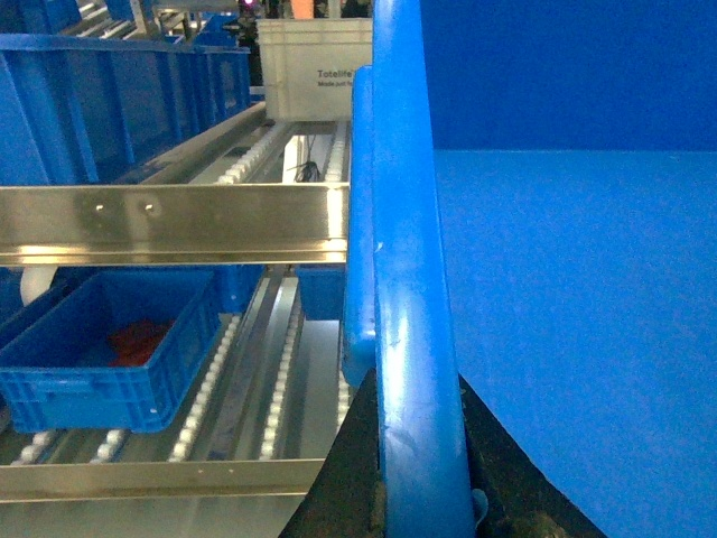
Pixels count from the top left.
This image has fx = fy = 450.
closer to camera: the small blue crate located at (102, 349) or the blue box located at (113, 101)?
The blue box
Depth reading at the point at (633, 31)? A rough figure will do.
237 mm
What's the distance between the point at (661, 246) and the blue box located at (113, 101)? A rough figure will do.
646 mm
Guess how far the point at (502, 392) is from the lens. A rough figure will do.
241 mm
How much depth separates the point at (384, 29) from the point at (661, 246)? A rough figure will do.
151 mm
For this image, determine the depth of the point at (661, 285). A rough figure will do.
274 mm
